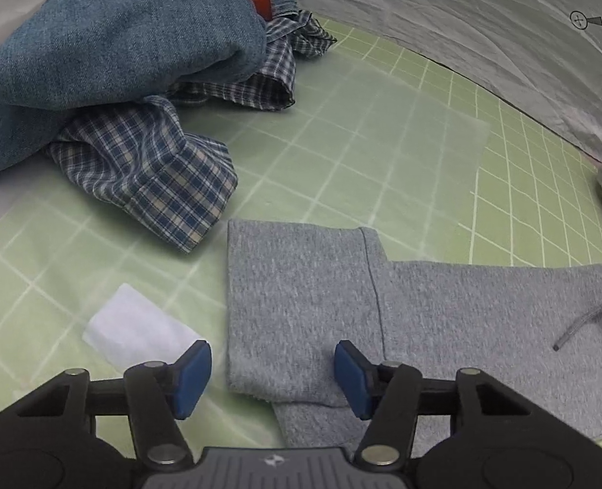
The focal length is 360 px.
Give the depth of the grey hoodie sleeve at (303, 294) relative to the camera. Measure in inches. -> 7.5 in
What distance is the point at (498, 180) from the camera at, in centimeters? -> 31.0 cm
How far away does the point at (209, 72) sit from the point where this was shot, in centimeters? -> 21.0 cm
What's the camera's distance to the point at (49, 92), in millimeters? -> 160 mm
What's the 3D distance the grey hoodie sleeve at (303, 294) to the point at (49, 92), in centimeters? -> 18.9 cm
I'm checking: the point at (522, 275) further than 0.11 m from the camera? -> yes
